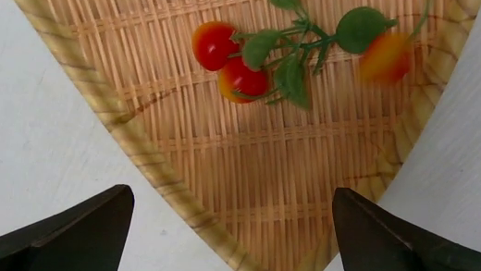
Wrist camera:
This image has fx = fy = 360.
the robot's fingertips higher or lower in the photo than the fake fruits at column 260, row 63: lower
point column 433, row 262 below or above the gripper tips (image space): below
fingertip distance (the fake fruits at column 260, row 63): 62 millimeters
